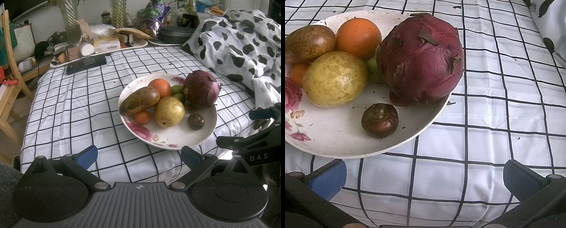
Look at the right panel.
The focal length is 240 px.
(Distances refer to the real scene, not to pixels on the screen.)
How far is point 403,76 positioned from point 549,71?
224mm

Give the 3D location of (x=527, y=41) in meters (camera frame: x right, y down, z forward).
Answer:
(0.156, -0.110, 0.330)

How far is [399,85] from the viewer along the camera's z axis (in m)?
0.18

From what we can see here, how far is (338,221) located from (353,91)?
0.525ft

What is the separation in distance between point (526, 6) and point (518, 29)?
9.4cm

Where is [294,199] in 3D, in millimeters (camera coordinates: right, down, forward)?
(-44, 29, 68)

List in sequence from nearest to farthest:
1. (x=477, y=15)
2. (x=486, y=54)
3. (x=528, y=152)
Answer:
(x=528, y=152)
(x=486, y=54)
(x=477, y=15)

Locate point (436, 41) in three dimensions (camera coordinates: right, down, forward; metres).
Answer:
(0.008, -0.054, 0.172)

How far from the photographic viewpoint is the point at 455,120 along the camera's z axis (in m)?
0.24

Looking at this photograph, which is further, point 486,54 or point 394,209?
point 486,54

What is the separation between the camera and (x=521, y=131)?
0.24 meters

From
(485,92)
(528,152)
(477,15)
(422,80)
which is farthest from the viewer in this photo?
(477,15)

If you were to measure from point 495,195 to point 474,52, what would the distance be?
181 mm

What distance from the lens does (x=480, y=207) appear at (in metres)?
0.20

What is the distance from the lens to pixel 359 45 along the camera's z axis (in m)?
0.23

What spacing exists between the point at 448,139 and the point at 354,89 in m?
0.10

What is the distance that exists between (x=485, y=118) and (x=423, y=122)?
74 millimetres

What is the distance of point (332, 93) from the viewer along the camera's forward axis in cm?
19.6

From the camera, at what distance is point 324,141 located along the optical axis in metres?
0.20

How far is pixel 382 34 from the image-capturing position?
0.29 meters

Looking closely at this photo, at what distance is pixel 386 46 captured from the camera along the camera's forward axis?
0.19 metres

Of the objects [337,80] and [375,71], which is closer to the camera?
[337,80]

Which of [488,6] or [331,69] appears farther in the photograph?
[488,6]
